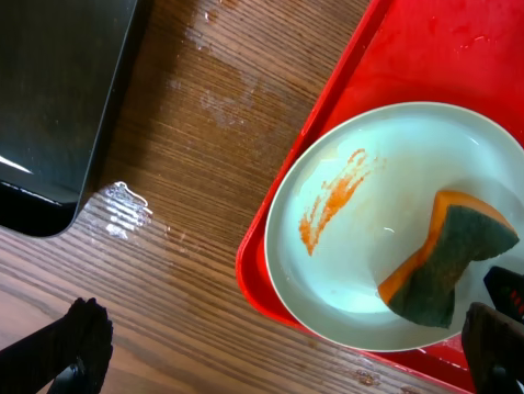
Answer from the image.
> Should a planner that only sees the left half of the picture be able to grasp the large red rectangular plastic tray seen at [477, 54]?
no
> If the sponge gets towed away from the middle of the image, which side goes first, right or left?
right
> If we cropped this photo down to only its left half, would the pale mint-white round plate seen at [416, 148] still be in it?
no
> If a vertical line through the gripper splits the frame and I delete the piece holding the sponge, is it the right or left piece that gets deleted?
right
